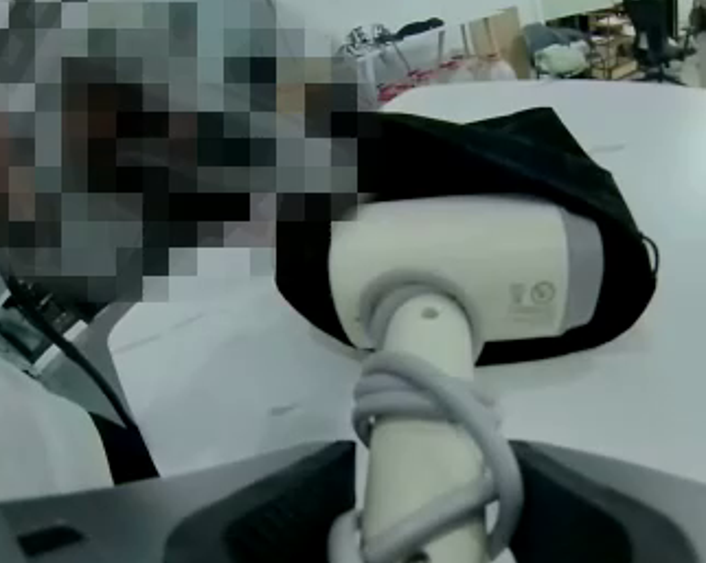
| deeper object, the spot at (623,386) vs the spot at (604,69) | The spot at (604,69). |
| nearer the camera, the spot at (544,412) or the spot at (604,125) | The spot at (544,412). |
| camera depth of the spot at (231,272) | 37 cm. |
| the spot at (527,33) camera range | 223 cm. |
